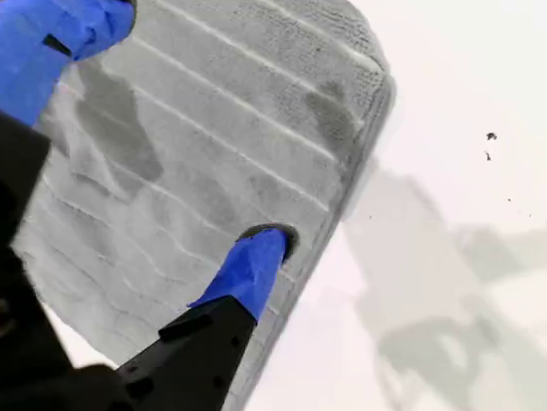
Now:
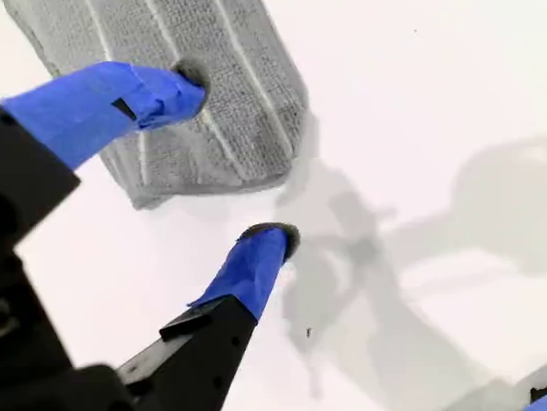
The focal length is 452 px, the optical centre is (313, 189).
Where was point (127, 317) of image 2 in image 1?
out of view
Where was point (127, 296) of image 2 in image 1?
out of view
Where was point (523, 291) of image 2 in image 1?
out of view
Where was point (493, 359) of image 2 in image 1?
out of view
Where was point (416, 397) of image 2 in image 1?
out of view
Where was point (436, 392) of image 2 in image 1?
out of view
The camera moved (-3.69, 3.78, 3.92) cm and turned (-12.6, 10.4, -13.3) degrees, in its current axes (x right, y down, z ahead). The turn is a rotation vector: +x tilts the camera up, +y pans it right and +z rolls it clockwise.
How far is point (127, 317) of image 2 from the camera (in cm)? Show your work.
Match in image 1: out of view, so can't triangulate
Depth by eye ≈ 24.9 cm
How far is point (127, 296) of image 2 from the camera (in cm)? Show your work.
Match in image 1: out of view, so can't triangulate
Depth by eye ≈ 24.6 cm
